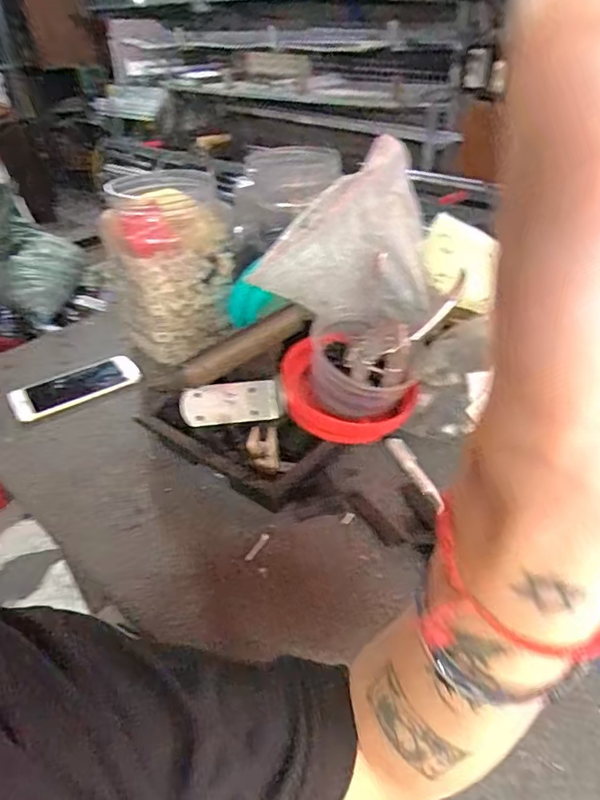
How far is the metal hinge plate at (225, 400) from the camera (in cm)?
58.2
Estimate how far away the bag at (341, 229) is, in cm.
55.3
